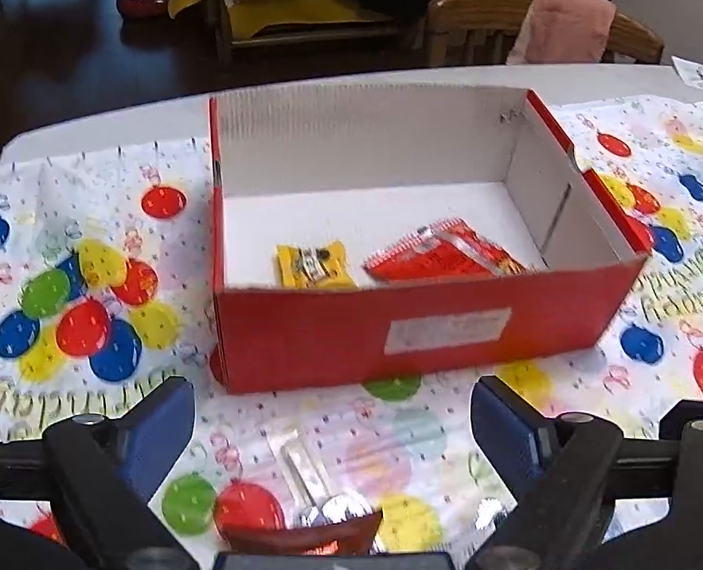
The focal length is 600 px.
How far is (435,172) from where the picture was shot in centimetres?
54.8

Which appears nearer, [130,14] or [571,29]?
[571,29]

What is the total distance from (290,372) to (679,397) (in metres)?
0.302

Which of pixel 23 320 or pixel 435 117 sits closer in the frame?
pixel 23 320

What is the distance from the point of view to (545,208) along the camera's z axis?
495 mm

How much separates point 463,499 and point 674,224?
0.387 metres

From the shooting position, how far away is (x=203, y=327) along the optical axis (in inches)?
16.87

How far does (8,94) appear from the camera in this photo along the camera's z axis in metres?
1.958

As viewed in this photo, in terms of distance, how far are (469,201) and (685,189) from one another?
276 mm

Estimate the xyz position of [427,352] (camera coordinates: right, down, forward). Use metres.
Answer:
(0.050, 0.045, 0.393)

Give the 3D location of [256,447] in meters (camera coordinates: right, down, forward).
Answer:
(-0.060, 0.105, 0.370)

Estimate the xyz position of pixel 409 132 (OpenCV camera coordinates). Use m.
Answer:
(0.052, -0.134, 0.512)

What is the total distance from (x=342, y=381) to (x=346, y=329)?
2.51 inches

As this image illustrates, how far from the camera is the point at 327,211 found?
1.720 feet

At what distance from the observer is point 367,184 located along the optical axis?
54.5 centimetres

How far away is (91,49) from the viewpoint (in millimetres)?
2210

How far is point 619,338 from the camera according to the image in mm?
453

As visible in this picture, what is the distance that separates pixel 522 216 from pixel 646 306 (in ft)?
0.473

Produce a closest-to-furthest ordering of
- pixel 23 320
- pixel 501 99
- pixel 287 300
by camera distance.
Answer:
pixel 287 300, pixel 23 320, pixel 501 99

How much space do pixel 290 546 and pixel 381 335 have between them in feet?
0.453

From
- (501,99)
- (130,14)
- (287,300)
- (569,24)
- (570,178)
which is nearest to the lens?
(287,300)

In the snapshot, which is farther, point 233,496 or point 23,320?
point 23,320

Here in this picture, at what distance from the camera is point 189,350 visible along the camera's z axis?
0.413 m
